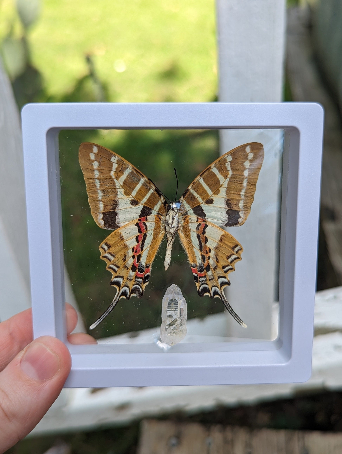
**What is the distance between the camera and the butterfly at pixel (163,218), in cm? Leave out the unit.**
15.8

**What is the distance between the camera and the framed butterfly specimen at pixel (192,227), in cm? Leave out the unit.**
15.8

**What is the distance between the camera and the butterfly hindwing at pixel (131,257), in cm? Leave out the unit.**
16.0

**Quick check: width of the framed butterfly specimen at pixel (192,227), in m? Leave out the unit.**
0.116

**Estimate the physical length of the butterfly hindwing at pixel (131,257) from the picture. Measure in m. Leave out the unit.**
0.048

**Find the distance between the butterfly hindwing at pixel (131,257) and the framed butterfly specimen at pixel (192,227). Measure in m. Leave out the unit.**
0.026

